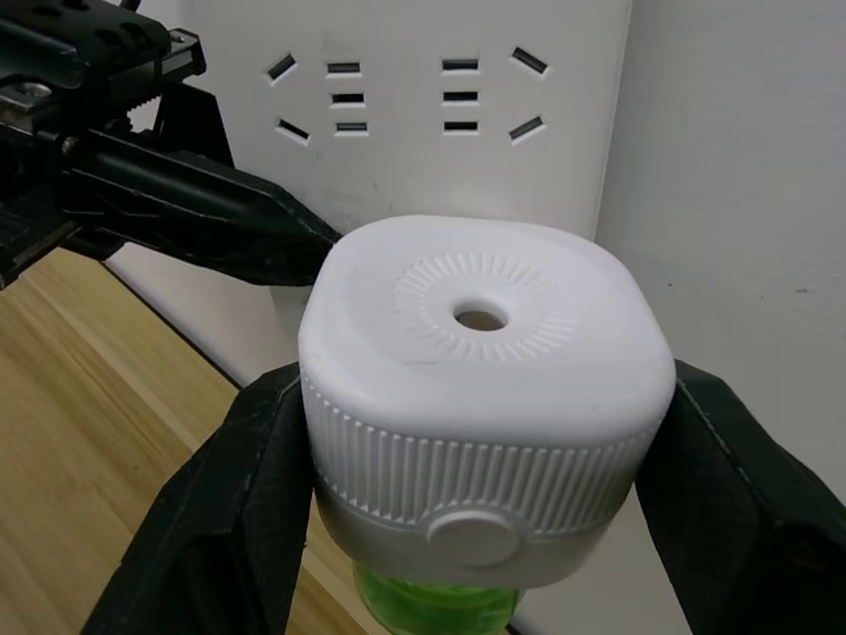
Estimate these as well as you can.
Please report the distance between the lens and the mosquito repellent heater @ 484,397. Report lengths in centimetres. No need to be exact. 7 centimetres
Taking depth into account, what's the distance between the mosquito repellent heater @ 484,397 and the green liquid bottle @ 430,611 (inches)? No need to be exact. 2 inches
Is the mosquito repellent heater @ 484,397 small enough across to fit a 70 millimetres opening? yep
